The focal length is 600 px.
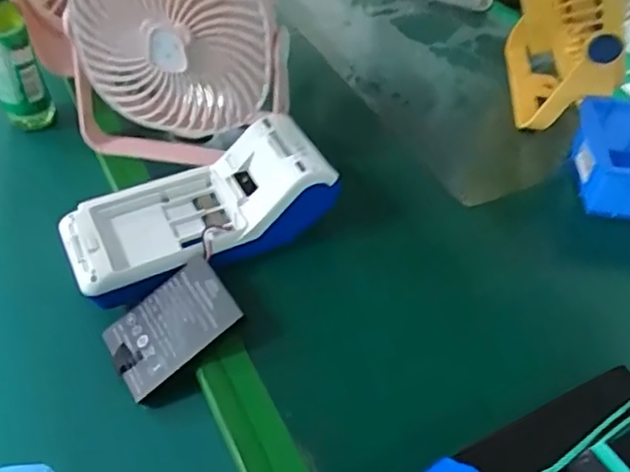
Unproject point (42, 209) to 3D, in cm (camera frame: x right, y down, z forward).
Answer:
(-28.7, -2.8, 63.6)

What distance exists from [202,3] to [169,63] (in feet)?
0.176

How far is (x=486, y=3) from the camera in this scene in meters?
0.697

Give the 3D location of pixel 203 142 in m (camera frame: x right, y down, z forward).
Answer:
(-0.095, -0.080, 0.515)

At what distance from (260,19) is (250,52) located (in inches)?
0.95

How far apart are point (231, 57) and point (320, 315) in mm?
209

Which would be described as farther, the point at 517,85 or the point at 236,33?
the point at 517,85

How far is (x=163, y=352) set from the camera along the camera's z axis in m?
0.382

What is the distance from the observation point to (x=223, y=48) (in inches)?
17.38

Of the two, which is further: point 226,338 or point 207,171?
point 207,171

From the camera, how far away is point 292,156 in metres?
0.422

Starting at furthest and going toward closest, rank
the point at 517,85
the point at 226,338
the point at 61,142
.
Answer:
the point at 517,85 → the point at 61,142 → the point at 226,338

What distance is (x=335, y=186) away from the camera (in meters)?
0.431

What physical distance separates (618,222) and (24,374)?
682 mm

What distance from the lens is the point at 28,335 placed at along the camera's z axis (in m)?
0.730

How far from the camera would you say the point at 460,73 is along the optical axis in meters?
0.638

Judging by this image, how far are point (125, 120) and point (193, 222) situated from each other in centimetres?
12.9

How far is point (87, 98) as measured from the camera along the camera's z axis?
500mm

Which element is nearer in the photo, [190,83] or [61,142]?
[190,83]

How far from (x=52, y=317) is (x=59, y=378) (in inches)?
3.08

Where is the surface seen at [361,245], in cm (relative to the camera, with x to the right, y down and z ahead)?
(3.5, 0.7, 45.6)

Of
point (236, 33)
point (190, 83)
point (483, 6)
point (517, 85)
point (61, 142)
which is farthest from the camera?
point (483, 6)

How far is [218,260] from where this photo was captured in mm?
428
